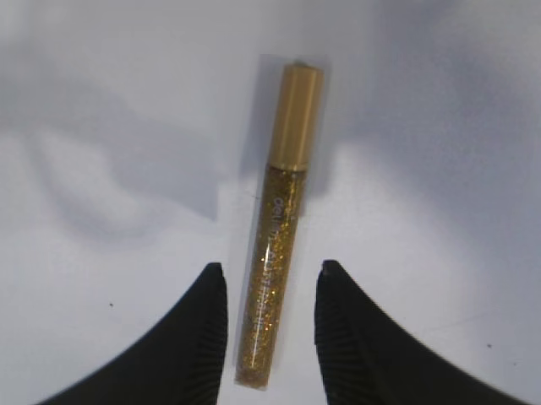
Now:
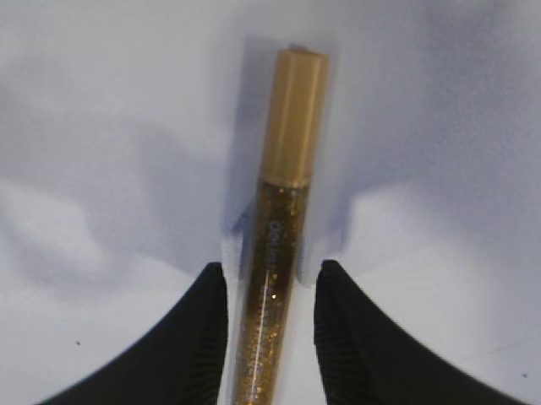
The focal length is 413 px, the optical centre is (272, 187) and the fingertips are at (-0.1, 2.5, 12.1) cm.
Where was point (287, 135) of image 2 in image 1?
[290, 130]
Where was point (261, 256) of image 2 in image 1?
[267, 226]
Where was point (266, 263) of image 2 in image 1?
[271, 232]
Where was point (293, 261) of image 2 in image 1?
[293, 232]
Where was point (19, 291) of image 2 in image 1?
[59, 250]
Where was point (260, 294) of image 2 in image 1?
[265, 258]
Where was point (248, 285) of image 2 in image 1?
[256, 251]
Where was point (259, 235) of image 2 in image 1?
[265, 209]
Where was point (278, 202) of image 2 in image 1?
[281, 182]
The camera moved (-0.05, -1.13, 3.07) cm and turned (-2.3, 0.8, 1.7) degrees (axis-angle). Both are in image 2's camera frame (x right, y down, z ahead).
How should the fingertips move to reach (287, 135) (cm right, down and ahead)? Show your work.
Match in image 1: (290, 130)
Lens distortion: small
Corrected for the turn = (290, 130) rotated by (2.3, -0.8, -1.7) degrees = (282, 113)
Parallax in y = 113 - 135 = -22 px
Pixels from centre = 113 - 187 = -74 px
Depth = (focal length * move down - pixels from centre * move ahead) / parallax = (413 * (-1.13) - (-74) * 3.07) / (-22) = (-466.69 - (-227.18)) / (-22) = -239.51 / (-22) = 10.9 cm
Right of the camera = (x - centre x) * depth / focal length = (287 - 272) * 10.9 / 413 = 0.4 cm
Down from the camera = (y - centre y) * depth / focal length = (135 - 187) * 10.9 / 413 = -1.4 cm
From the fingertips = (right, down, depth) - fingertips = (0.4, -1.4, 10.9) - (-0.1, 2.5, 12.1) = (0.5, -3.9, -1.2) cm
Is that point where the fingertips would close? no
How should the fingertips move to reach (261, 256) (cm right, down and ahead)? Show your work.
Match in image 1: (267, 226)
Lens distortion: small
Corrected for the turn = (267, 226) rotated by (2.3, -0.8, -1.7) degrees = (262, 210)
Parallax in y = 210 - 256 = -46 px
Pixels from centre = 210 - 187 = 23 px
Depth = (focal length * move down - pixels from centre * move ahead) / parallax = (413 * (-1.13) - 23 * 3.07) / (-46) = (-466.69 - 70.61) / (-46) = -537.3 / (-46) = 11.7 cm
Right of the camera = (x - centre x) * depth / focal length = (261 - 272) * 11.7 / 413 = -0.3 cm
Down from the camera = (y - centre y) * depth / focal length = (256 - 187) * 11.7 / 413 = 2.0 cm
From the fingertips = (right, down, depth) - fingertips = (-0.3, 2.0, 11.7) - (-0.1, 2.5, 12.1) = (-0.2, -0.5, -0.4) cm
Is that point where the fingertips would close? yes
